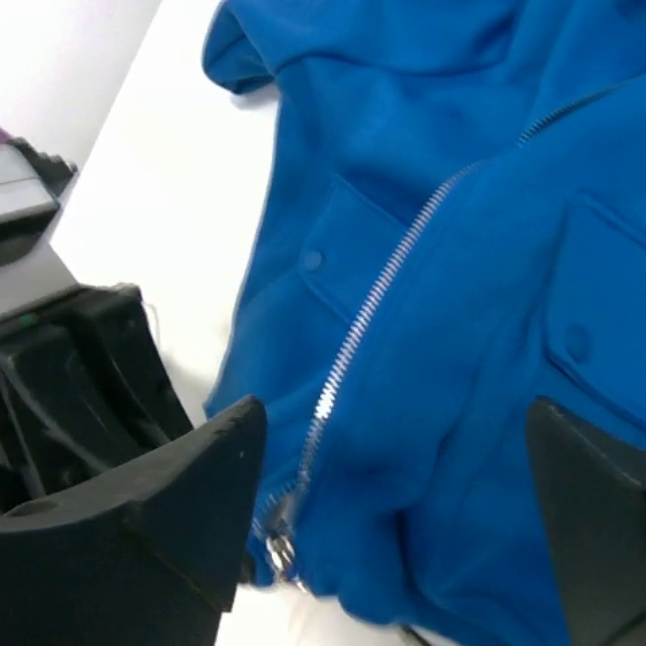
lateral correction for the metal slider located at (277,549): left
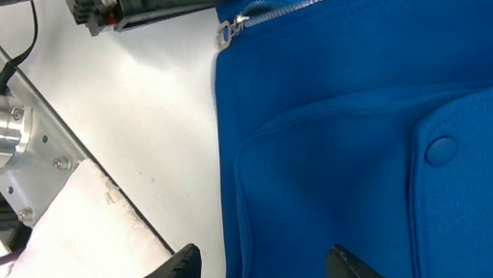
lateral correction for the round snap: right
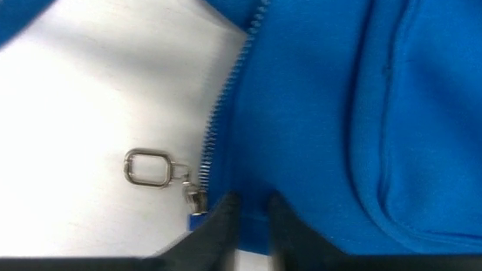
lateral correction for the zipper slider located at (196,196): left
